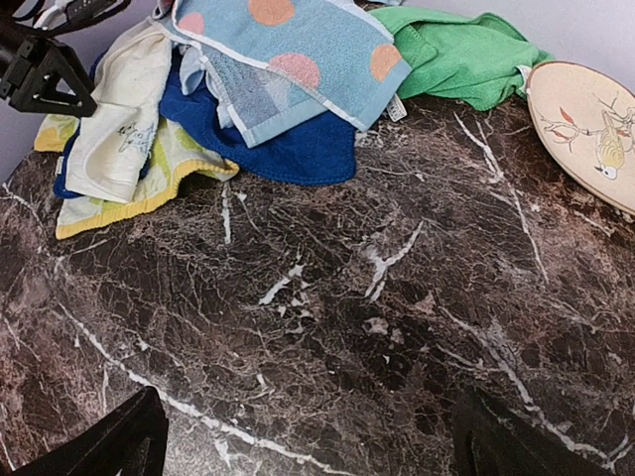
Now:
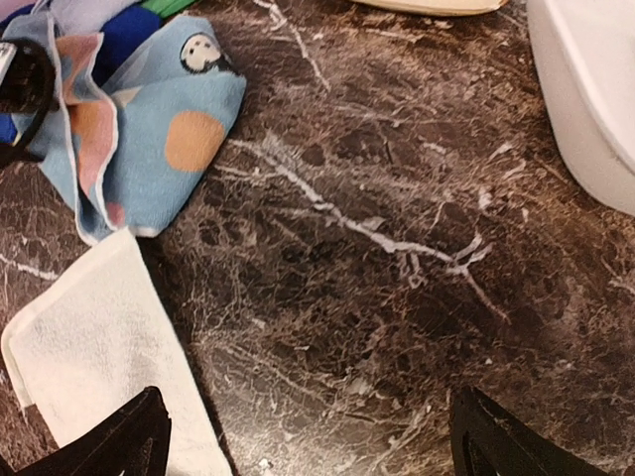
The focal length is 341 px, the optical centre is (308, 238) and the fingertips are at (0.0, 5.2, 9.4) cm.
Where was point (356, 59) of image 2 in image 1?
[568, 249]
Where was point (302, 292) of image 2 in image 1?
out of view
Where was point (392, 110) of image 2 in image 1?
[592, 315]
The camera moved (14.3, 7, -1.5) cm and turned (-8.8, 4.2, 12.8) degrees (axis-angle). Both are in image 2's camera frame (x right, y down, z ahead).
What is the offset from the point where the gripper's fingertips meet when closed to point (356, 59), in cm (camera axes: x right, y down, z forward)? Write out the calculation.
In image 1: (568, 249)
Lens distortion: too large to triangulate
Estimated depth ≈ 23.6 cm
Right of the camera ≈ 3.7 cm
Down from the camera ≈ -13.8 cm
From the fingertips = (right, down, depth) − fingertips = (3.7, -13.8, 23.6) − (0.0, 5.2, 9.4) = (3.7, -19.0, 14.2) cm
Between the fingers? no
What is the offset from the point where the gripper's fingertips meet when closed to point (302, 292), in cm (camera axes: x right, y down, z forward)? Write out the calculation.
In image 1: out of view, so can't triangulate
Estimated depth ≈ 19.7 cm
Right of the camera = (x − centre x) × depth ÷ focal length = (302 − 308) × 19.7 ÷ 341 = -0.3 cm
Down from the camera = (y − centre y) × depth ÷ focal length = (292 − 238) × 19.7 ÷ 341 = 3.1 cm
From the fingertips = (right, down, depth) − fingertips = (-0.3, 3.1, 19.7) − (0.0, 5.2, 9.4) = (-0.3, -2.1, 10.3) cm
Between the fingers? no
